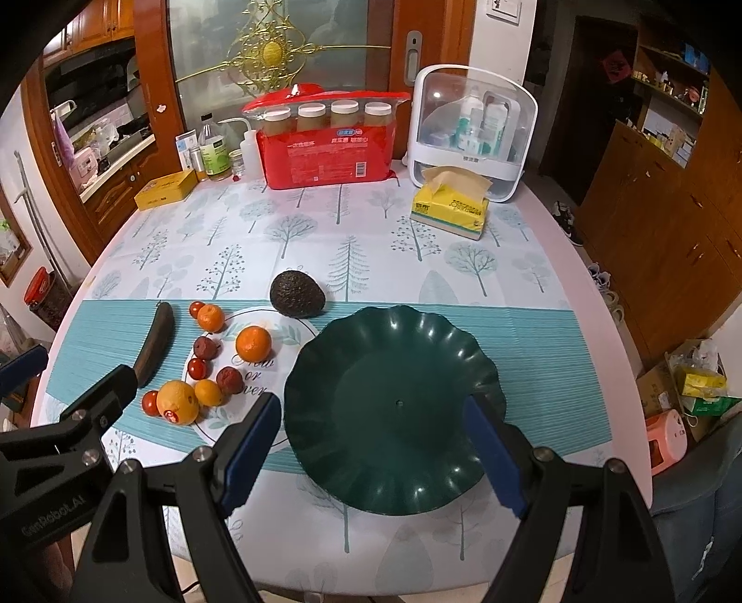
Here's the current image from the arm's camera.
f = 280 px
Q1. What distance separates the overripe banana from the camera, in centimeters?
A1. 30.1 cm

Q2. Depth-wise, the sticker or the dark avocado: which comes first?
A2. The sticker

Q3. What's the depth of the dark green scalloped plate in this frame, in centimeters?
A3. 32.0 cm

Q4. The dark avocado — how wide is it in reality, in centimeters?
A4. 7.3 cm

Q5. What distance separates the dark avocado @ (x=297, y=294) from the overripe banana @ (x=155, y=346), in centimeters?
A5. 21.7 cm

